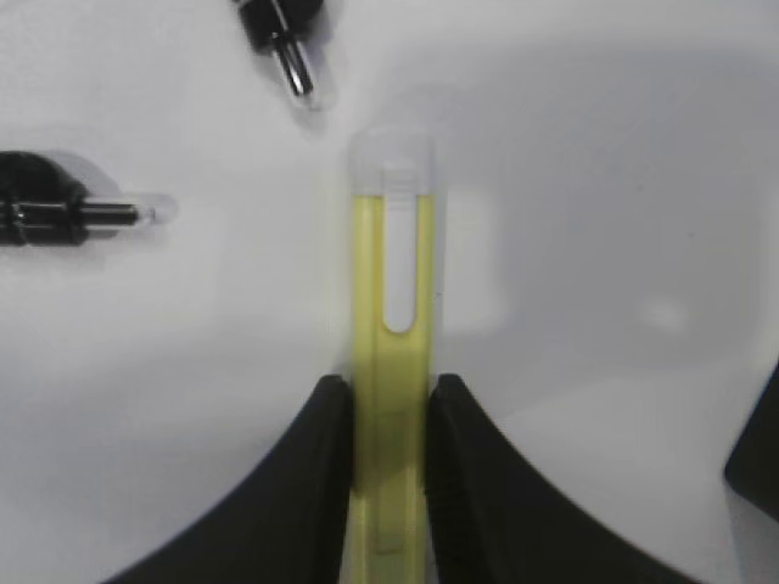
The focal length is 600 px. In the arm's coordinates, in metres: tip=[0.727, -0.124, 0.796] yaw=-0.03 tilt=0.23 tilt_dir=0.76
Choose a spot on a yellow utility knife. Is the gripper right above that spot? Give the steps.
Yellow utility knife: at (393, 207)
Spot straight below the gripper: (386, 394)
Offset right in the picture ≈ 0.001 m
Offset up in the picture ≈ 0.038 m
Picture right, in the arm's axes = (cos(yaw), sin(yaw)) = (cos(-0.03), sin(-0.03)) = (1.000, -0.030)
Picture up, in the arm's axes = (-sin(yaw), cos(yaw)) = (0.030, 1.000)
Move = offset right × picture right + offset up × picture up = 0.001 × (1.000, -0.030) + 0.038 × (0.030, 1.000) = (0.002, 0.038) m
New position = tip + move = (0.727, -0.124) + (0.002, 0.038) = (0.729, -0.086) m
Length of the move = √(0.002² + 0.038²) = 0.038 m
Lined up (within 0.02 m)? 0.038 ≥ 0.02, so no
